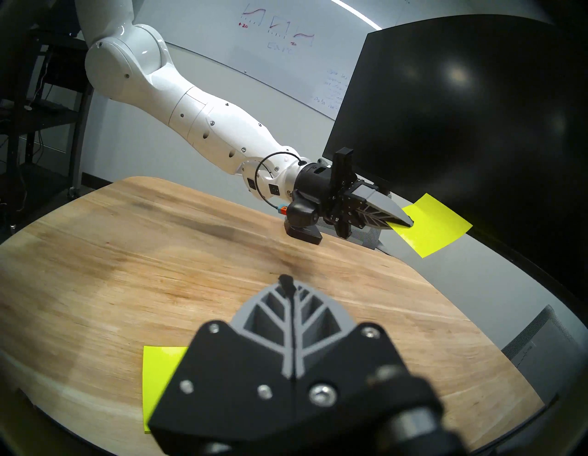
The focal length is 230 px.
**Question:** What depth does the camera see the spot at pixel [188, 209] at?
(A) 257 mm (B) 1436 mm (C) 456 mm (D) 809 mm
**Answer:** C

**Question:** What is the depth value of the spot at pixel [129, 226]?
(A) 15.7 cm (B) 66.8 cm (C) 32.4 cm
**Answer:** C

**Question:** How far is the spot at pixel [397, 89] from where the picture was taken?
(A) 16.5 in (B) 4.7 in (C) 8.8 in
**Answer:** A

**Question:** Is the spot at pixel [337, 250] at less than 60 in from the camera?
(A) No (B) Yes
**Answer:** B

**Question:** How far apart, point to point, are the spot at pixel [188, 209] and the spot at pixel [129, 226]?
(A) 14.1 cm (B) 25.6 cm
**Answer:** A

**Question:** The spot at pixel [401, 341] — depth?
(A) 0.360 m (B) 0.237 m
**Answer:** A

